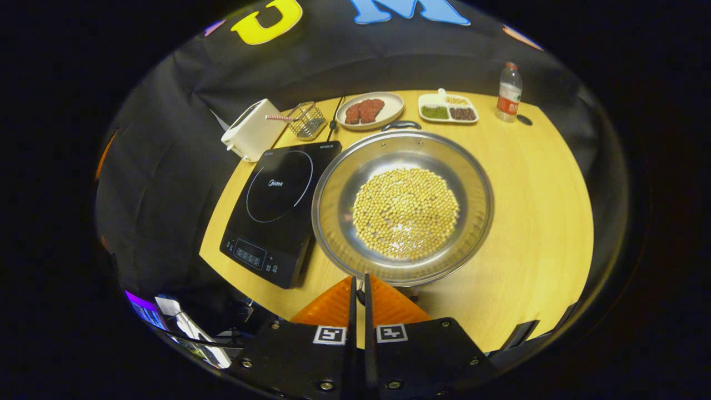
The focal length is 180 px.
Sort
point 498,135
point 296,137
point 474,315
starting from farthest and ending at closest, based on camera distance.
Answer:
1. point 296,137
2. point 498,135
3. point 474,315

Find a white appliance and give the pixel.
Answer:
[253, 136]

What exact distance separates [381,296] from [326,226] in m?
0.184

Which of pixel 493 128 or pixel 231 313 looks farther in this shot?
pixel 231 313

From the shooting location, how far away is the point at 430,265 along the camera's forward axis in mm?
220

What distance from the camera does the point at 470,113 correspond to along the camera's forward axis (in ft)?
1.152

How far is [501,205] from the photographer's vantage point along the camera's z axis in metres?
0.252

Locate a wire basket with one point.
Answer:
[307, 119]

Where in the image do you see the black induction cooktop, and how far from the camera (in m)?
(278, 211), 0.331 m

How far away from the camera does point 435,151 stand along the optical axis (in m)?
0.280

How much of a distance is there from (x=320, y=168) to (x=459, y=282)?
1.140ft

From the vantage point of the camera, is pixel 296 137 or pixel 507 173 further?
pixel 296 137

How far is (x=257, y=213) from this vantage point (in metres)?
0.350

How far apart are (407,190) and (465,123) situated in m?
0.291

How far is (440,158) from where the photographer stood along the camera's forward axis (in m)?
0.281

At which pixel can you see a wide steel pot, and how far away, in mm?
(402, 208), 293 mm

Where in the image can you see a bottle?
(509, 84)

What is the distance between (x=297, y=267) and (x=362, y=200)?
177 mm

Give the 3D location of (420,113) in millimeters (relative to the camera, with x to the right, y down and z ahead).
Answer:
(172, -276, 399)

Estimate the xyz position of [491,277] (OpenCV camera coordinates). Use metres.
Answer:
(0.221, 0.136, 0.205)

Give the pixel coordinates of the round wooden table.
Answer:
(533, 211)

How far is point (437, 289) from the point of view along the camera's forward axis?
23.1cm

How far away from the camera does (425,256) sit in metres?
0.243
